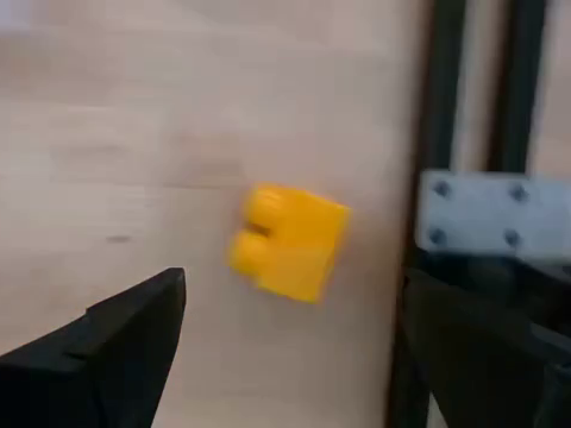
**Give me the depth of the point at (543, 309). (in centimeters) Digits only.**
14.9

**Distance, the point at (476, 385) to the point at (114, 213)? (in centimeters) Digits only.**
21.7

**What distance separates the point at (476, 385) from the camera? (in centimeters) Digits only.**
7.8

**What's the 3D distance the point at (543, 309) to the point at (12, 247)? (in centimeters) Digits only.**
27.6

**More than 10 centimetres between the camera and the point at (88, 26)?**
Yep.

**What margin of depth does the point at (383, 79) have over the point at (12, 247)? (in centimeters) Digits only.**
3.5

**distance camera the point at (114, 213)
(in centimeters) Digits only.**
23.6

